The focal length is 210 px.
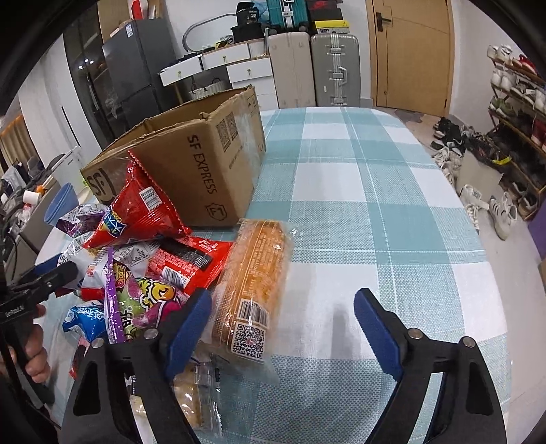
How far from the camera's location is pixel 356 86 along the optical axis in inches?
51.20

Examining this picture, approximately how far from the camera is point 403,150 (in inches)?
10.98

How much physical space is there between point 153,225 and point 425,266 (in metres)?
0.237

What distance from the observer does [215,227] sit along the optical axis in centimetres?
21.2

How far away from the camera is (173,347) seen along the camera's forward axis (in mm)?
63

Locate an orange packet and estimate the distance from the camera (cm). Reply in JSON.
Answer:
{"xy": [252, 280], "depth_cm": 13.5}

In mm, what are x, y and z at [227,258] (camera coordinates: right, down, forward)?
(-41, 16, 153)

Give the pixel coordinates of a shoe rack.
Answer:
(511, 119)

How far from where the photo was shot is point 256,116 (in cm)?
24.8

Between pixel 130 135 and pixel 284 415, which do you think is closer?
pixel 284 415

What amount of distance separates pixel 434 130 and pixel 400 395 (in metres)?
2.187

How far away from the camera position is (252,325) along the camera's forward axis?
11.6 centimetres

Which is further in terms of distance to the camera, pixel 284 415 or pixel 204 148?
pixel 204 148

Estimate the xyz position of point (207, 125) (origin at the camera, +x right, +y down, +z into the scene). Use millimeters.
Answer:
(-55, -81, 130)

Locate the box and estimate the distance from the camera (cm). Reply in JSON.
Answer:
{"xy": [190, 164], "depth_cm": 14.8}

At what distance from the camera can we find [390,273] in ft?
0.510

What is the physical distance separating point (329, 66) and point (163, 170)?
5.616ft

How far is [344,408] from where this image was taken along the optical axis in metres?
0.097

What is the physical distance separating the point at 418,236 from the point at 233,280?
0.171 m

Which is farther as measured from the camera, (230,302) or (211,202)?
(211,202)
